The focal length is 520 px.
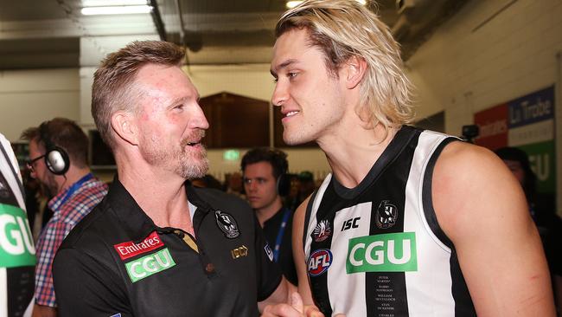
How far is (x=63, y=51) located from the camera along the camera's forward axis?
1047cm

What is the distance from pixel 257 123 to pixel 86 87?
137 inches

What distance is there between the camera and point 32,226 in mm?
5875

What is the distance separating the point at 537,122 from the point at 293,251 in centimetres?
403

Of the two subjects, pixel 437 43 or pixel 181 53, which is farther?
pixel 437 43

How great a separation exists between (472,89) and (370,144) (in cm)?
581

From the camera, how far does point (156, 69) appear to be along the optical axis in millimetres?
1923

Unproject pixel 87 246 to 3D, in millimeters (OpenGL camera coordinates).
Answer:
(-590, -268, -1585)

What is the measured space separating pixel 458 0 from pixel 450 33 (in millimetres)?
761

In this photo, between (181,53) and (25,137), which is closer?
(181,53)

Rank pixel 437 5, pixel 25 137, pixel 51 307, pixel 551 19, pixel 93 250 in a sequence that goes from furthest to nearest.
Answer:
1. pixel 437 5
2. pixel 551 19
3. pixel 25 137
4. pixel 51 307
5. pixel 93 250

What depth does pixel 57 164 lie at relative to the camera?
3160mm

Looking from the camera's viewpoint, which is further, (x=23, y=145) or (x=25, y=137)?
(x=23, y=145)

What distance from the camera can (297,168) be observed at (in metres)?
10.3

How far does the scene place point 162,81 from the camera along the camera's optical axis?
6.18ft

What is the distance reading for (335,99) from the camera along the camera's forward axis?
178cm

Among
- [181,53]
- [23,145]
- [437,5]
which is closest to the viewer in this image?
[181,53]

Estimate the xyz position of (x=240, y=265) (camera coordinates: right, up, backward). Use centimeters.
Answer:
(-14, -37, -181)

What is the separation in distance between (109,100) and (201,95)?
8.93 meters

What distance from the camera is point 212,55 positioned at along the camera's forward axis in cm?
1001

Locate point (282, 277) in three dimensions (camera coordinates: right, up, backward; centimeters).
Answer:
(1, -48, -212)

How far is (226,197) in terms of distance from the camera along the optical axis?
2.09 metres

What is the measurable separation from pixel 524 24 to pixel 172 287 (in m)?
5.16
